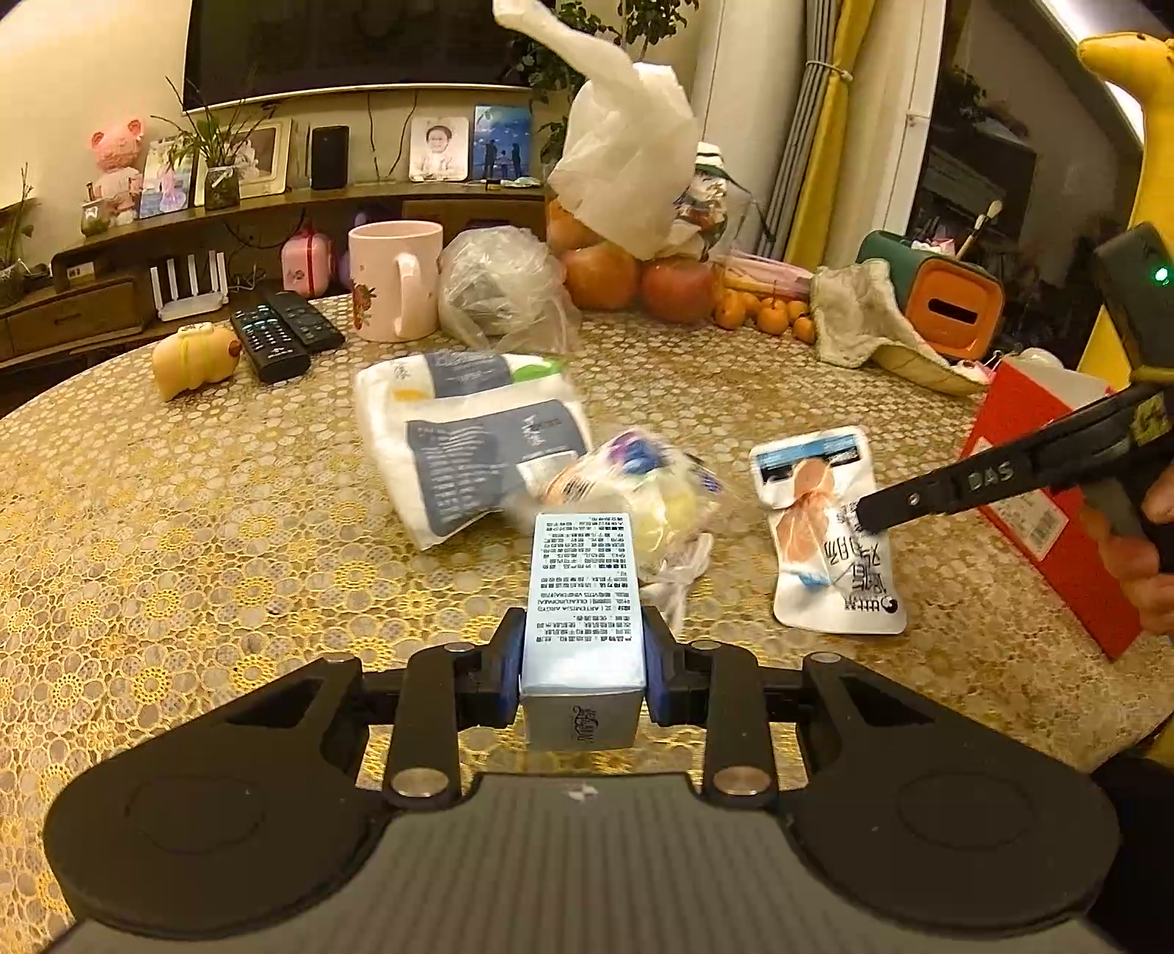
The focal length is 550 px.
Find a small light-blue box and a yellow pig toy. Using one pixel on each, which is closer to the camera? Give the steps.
Small light-blue box: pixel (584, 588), depth ≈ 14.2 cm
Yellow pig toy: pixel (195, 357), depth ≈ 32.7 cm
Comparison: 14.2 < 32.7
Closer: small light-blue box
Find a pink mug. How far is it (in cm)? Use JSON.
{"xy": [393, 279], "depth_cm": 40.2}
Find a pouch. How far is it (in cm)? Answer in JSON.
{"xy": [822, 529], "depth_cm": 24.3}
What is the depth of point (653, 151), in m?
0.40
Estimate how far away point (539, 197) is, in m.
1.46
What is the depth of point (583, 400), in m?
0.39
